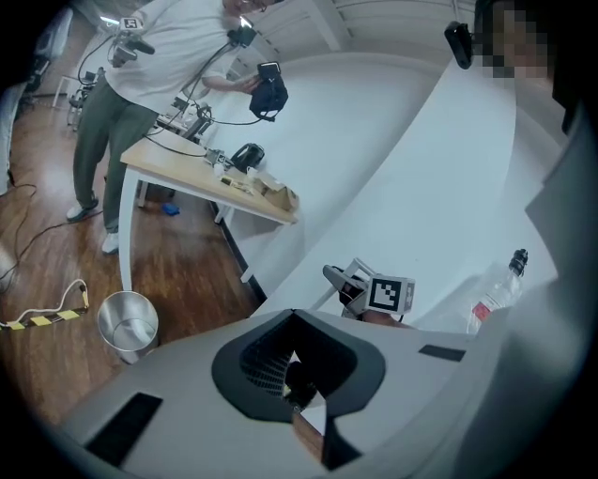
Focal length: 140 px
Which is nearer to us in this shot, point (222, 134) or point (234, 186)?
point (234, 186)
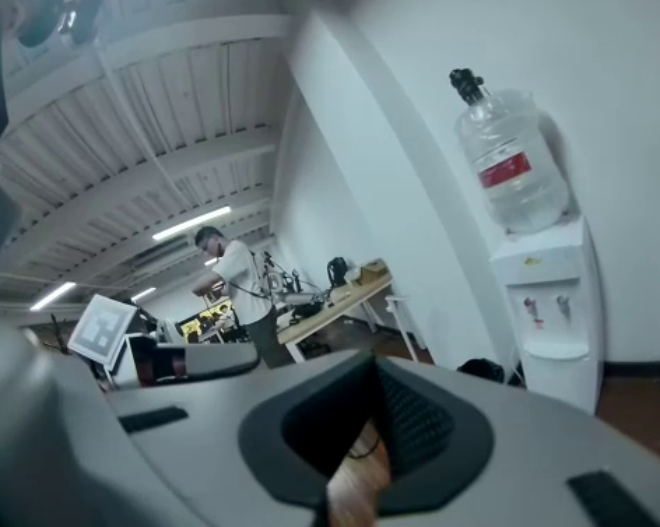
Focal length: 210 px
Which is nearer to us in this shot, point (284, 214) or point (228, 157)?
point (228, 157)
